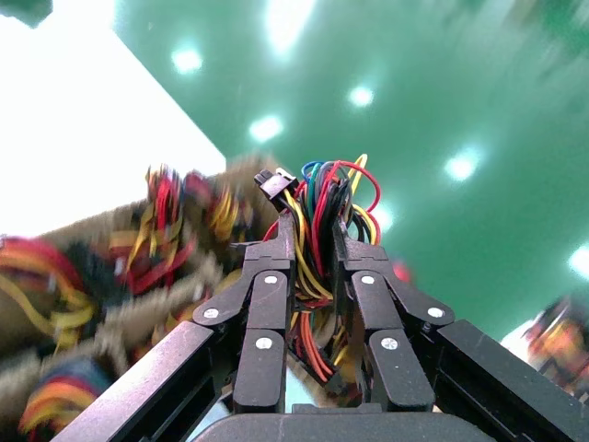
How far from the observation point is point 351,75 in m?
2.352

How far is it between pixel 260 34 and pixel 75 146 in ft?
6.570

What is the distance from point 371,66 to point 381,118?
1.763 ft

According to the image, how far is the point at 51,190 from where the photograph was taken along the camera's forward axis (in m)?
0.644

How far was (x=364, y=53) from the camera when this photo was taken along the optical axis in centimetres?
256.7

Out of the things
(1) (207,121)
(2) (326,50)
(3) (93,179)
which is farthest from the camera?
(2) (326,50)

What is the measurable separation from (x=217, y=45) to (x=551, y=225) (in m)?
1.937

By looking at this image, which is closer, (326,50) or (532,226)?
(532,226)

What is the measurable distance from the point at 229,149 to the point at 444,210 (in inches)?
37.99

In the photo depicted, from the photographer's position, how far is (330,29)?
2.686 m

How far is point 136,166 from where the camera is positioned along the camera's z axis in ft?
2.337

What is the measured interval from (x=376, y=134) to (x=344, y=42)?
3.061ft

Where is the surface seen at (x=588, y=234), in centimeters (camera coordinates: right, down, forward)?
(136.5, 6.2, 188.5)

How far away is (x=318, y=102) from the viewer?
2.086 metres

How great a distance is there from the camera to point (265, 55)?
7.498 ft

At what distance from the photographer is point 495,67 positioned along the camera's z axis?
2893 mm

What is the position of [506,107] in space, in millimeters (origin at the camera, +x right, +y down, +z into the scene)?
(1323, -710, 2536)

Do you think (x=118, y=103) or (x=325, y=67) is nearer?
(x=118, y=103)

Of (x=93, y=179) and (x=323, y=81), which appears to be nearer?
(x=93, y=179)

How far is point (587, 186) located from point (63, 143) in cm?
243.4

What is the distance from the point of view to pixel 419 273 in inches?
58.93

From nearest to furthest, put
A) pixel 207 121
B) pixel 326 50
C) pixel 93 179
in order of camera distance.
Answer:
pixel 93 179 → pixel 207 121 → pixel 326 50

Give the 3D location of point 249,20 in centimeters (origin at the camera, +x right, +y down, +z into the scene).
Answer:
(-28.3, -126.0, 252.5)
